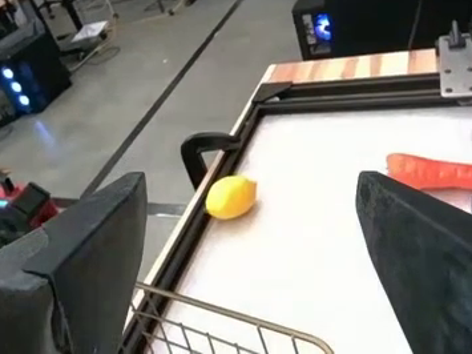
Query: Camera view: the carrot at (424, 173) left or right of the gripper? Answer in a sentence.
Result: For the carrot, it's right.
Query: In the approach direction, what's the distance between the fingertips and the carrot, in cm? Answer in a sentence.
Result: It's 34.0 cm.
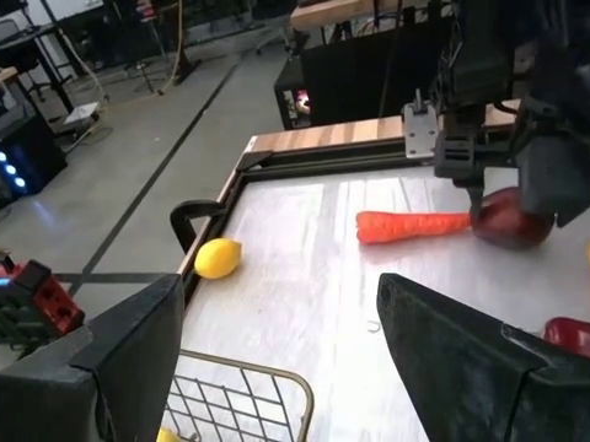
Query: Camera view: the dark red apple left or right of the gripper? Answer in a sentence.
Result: For the dark red apple, it's right.
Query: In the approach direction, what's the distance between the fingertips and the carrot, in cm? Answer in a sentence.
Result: It's 37.3 cm.
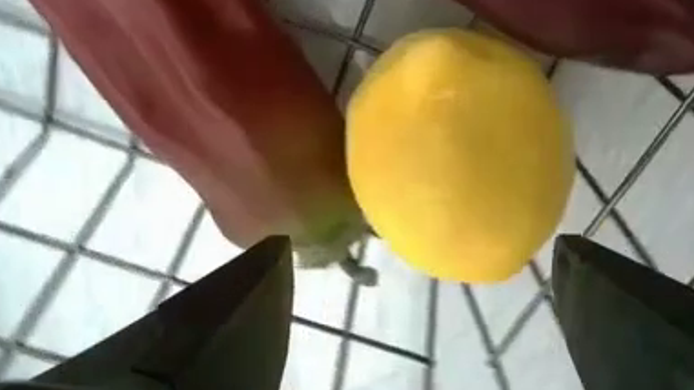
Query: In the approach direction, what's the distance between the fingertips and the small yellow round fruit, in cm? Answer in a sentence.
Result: It's 2.2 cm.
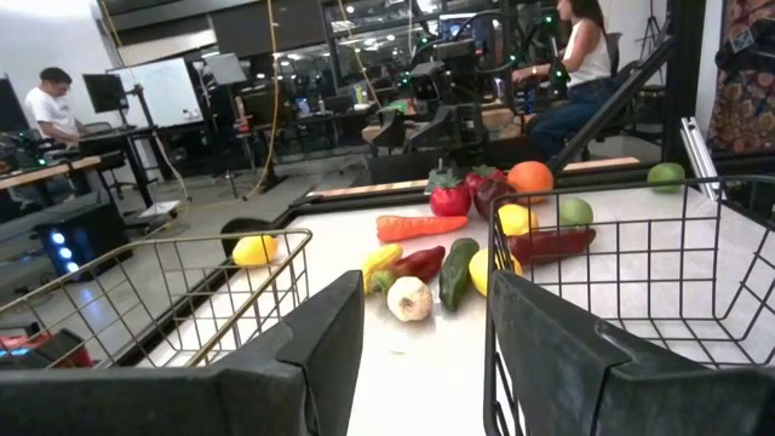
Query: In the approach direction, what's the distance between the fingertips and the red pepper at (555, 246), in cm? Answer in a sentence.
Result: It's 34.7 cm.
